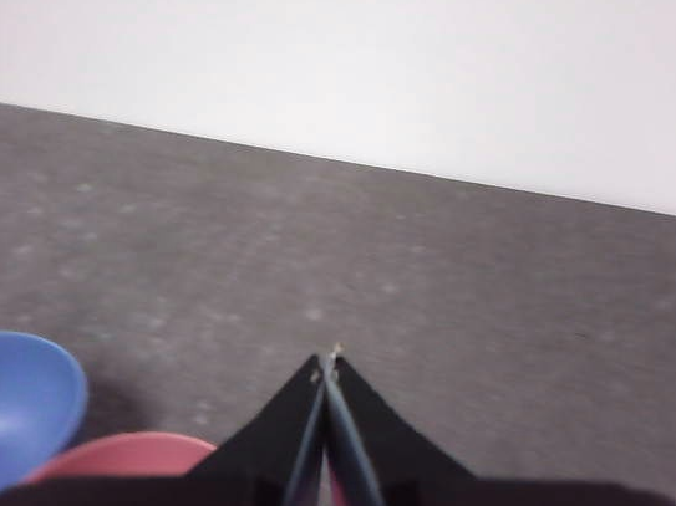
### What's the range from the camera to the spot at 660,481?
413mm.

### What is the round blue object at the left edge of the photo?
It is a blue bowl.

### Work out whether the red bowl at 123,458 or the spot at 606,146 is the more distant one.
The spot at 606,146.

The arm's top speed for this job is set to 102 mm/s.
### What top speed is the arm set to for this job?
The arm's top speed is set to 102 mm/s.

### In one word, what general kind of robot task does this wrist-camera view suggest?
Manipulation

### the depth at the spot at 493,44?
702mm.

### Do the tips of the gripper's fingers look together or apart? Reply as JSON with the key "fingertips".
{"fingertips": "together"}

